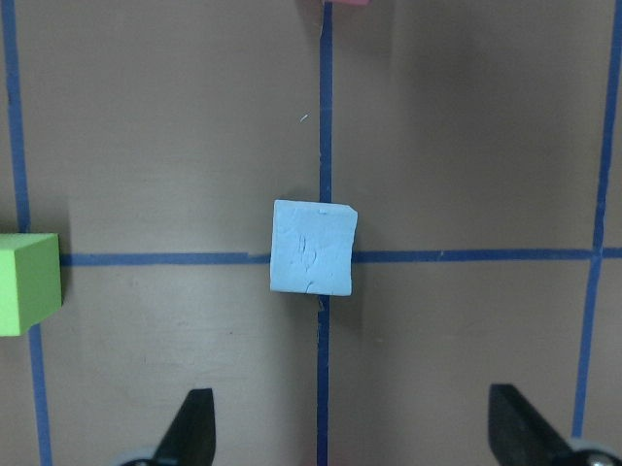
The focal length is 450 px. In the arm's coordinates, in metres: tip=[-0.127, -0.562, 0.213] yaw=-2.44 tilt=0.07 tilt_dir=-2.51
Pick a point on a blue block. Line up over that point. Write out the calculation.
Blue block: pixel (312, 232)
Where the gripper would land: (315, 288)
Gap right in the image ≈ -0.001 m
Gap up in the image ≈ 0.040 m
Image right, in the arm's axes = (cos(yaw), sin(yaw)) = (cos(-2.44), sin(-2.44)) = (-0.764, -0.645)
Image up, in the arm's axes = (-sin(yaw), cos(yaw)) = (0.645, -0.764)
Move = gap right × image right + gap up × image up = -0.001 × (-0.764, -0.645) + 0.040 × (0.645, -0.764) = (0.027, -0.030) m
Goal = tip + move = (-0.127, -0.562) + (0.027, -0.030) = (-0.100, -0.592) m
Length of the move = √(0.027² + (-0.030)²) = 0.040 m
Lined up before moving (within 0.02 m)? 0.040 ≥ 0.02, so no
